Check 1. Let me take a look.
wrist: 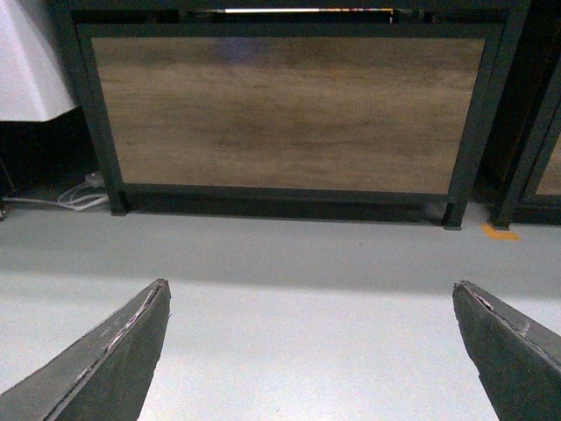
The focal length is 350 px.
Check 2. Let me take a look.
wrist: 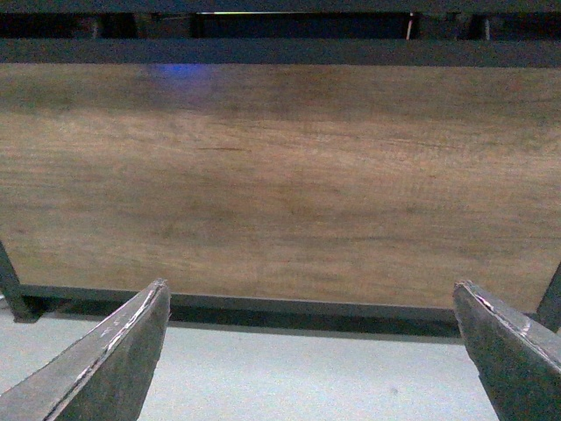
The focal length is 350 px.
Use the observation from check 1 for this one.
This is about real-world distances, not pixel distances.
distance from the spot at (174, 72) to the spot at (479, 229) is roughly 0.99m
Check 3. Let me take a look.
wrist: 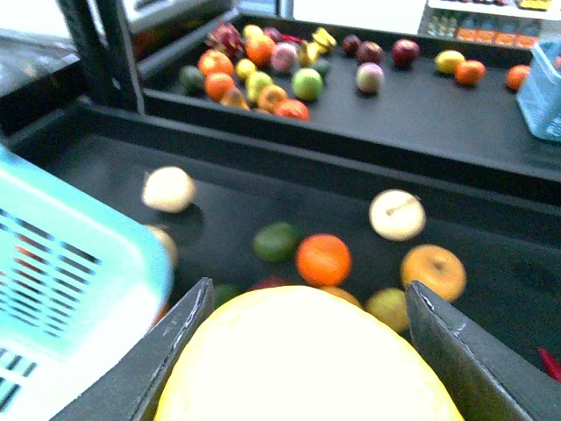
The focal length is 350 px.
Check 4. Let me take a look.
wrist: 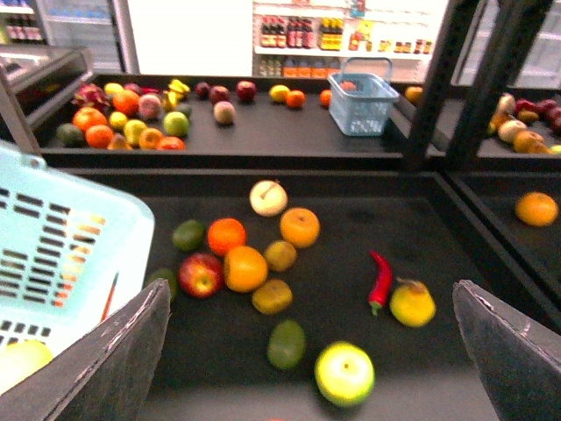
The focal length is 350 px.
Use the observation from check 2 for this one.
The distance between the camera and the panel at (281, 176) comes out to 0.51m.
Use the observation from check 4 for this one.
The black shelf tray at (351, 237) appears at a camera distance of 0.83m.
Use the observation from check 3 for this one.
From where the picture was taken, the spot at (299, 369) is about 0.06m away.
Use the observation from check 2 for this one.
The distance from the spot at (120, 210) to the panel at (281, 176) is 0.27m.
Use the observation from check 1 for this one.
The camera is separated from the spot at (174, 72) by 0.87m.
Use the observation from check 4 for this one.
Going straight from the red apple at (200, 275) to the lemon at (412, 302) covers 0.38m.
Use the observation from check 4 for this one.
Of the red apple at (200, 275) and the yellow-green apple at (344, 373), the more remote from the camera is the red apple.
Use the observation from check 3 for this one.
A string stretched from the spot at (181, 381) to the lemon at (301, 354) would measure 0.02m.
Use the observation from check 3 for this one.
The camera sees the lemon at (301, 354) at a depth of 0.06m.
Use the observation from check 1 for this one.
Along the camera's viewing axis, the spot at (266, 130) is 0.94m out.
